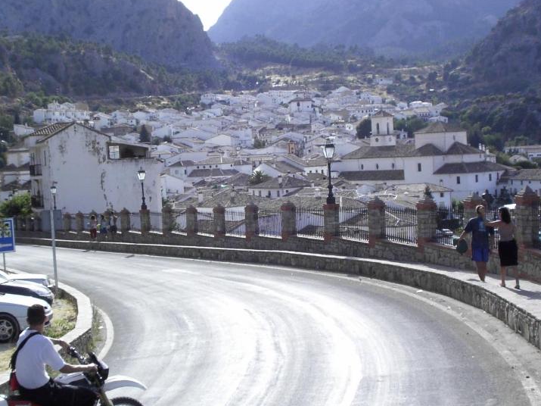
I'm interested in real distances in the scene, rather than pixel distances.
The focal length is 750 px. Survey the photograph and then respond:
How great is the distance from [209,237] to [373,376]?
873 inches

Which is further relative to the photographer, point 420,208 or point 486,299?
point 420,208

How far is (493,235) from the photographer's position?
57.1 ft

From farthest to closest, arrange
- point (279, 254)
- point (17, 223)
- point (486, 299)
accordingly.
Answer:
point (17, 223) > point (279, 254) > point (486, 299)

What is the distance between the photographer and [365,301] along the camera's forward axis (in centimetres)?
1704

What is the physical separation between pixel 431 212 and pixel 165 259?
14388mm

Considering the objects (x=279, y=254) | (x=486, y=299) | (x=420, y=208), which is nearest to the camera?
(x=486, y=299)

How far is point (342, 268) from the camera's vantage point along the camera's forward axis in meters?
23.0

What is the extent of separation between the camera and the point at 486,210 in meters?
16.1

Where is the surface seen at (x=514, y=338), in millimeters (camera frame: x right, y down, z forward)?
(3749, 2079, 11816)

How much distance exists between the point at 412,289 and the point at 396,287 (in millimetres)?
632

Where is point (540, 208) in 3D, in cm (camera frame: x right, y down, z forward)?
(566, 12, 1605)

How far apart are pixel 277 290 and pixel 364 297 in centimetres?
289

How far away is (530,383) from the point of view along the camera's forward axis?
364 inches

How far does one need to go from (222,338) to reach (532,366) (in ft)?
18.7

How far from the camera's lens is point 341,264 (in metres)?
23.0

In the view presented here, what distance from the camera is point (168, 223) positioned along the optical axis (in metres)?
35.3

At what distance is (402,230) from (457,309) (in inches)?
260

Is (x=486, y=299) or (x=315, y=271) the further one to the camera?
(x=315, y=271)

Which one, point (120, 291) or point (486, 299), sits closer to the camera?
point (486, 299)

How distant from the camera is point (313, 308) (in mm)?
16390

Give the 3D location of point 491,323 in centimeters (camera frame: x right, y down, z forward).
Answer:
(379, 207, 1316)

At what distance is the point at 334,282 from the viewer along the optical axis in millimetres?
20625
